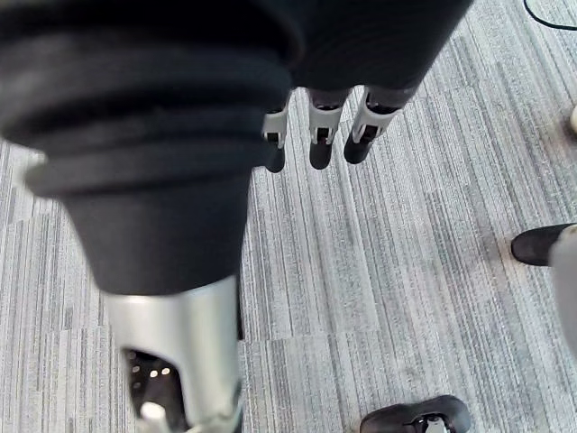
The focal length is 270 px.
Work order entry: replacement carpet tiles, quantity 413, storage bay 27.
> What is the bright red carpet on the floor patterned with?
The carpet is grey rather than red, and it has a streaky striped pattern.
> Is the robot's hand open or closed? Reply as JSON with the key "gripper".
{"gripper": "open"}
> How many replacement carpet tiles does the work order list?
The work order lists 413 replacement carpet tiles.
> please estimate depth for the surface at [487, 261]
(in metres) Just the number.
0.511
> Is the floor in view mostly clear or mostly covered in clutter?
Mostly clear
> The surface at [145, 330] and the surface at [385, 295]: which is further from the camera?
surface at [385, 295]
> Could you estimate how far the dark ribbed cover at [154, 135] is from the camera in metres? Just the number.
0.104
